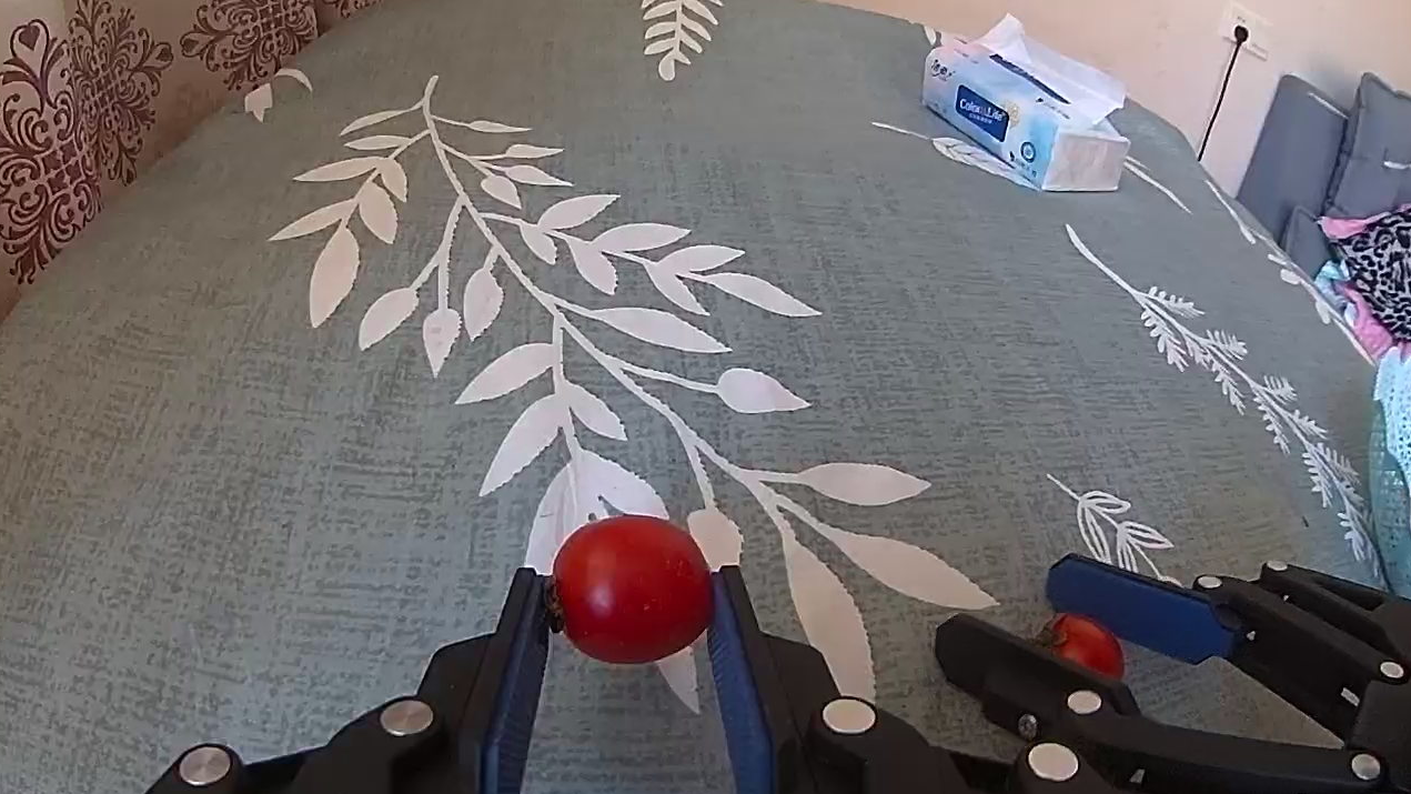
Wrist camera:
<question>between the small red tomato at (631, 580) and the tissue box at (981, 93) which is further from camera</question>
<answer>The tissue box, I'd say.</answer>
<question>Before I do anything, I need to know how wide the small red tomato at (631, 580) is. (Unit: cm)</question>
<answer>About 2.6 cm, judging by the image.</answer>
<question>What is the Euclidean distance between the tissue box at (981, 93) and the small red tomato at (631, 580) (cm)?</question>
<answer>approx 39.7 cm</answer>
